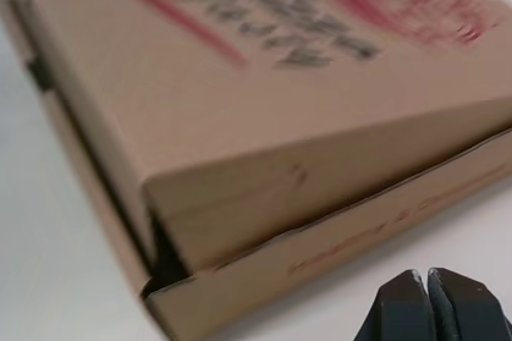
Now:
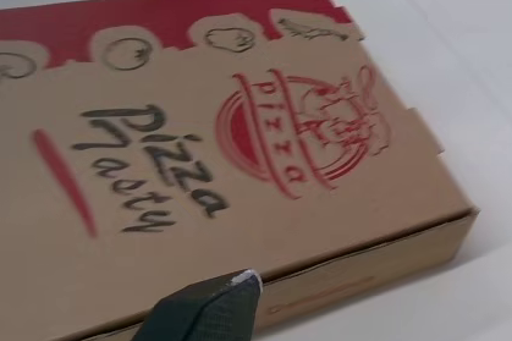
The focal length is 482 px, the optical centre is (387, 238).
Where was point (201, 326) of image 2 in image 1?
on the gripper
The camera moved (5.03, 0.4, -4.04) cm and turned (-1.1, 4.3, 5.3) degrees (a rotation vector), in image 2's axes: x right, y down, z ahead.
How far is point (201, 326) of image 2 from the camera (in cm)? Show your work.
Match in image 1: it moves with the camera, so can't triangulate
Estimated depth ≈ 7.0 cm
